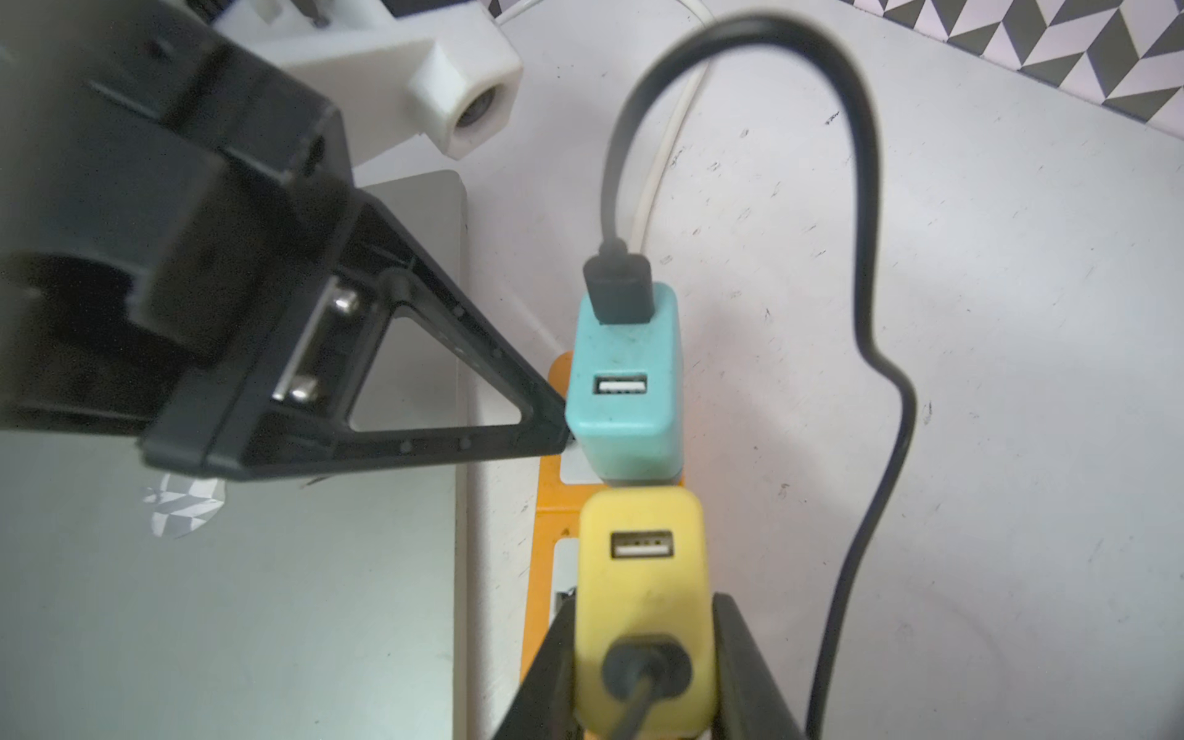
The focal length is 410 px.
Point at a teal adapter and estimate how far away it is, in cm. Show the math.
Location: (626, 361)
Opposite edges: (569, 384), (681, 383)
Apparent size = sqrt((681 - 569)^2 + (384 - 383)^2) = 112 px
Real size: about 2.5 cm
Distance = focal length * real size / apparent size = 410 * 2.5 / 112 = 9.2 cm
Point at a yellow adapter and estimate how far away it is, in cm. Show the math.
Location: (643, 589)
Opposite edges: (576, 612), (711, 612)
Apparent size = 711 - 576 = 135 px
Real size: about 2.3 cm
Distance = focal length * real size / apparent size = 410 * 2.3 / 135 = 7.0 cm
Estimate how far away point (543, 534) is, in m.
0.133
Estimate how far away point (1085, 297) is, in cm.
18.8
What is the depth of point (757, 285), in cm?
20.1
